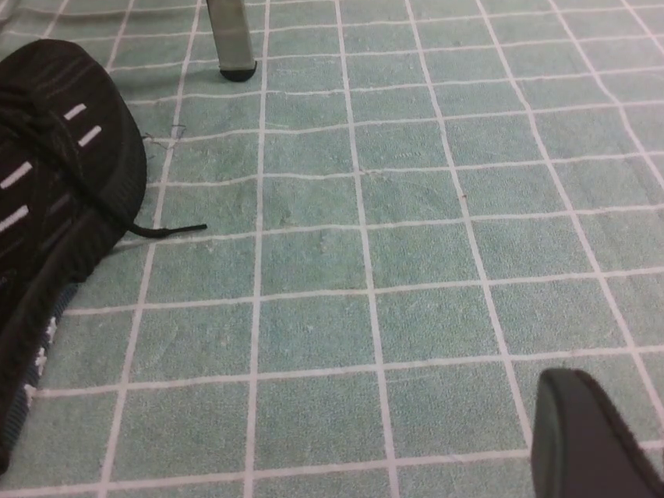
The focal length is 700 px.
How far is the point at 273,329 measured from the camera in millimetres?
292

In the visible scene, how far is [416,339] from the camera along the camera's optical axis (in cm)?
28.3

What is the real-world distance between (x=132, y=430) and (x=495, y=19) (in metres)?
0.355

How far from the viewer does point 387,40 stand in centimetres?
46.2

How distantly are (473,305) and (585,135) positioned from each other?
0.137 metres

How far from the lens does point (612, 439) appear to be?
95 millimetres

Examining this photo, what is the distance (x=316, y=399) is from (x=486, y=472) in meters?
0.067

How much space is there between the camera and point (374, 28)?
476 mm

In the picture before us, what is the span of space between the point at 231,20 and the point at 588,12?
0.239 metres

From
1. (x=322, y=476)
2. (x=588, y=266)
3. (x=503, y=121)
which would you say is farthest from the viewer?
(x=503, y=121)

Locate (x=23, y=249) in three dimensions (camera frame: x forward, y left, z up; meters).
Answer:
(0.263, 0.114, 0.000)

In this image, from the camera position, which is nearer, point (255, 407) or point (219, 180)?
point (255, 407)

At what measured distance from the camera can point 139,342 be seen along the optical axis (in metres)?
0.291

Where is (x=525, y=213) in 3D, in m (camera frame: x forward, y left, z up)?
(0.332, -0.091, 0.017)

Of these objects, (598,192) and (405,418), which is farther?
(598,192)

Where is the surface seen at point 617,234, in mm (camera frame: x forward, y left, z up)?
(318, -128, 7)

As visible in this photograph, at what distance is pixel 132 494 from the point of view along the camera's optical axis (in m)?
0.244

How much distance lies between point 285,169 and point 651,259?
181 mm

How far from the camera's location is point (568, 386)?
11.1 cm

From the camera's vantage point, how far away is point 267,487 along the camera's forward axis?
242 millimetres

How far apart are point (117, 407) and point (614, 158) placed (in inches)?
10.36

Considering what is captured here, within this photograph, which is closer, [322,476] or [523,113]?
[322,476]

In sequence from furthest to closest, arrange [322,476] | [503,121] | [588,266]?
[503,121]
[588,266]
[322,476]
